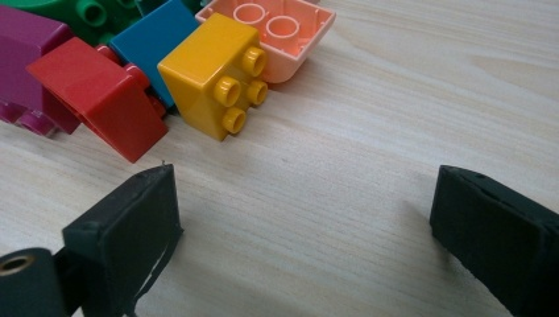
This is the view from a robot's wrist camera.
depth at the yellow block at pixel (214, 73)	0.089 m.
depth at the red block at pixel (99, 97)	0.086 m.
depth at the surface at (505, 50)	0.139 m.
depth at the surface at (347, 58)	0.137 m.
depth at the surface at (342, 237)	0.097 m.
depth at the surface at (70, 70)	0.091 m.
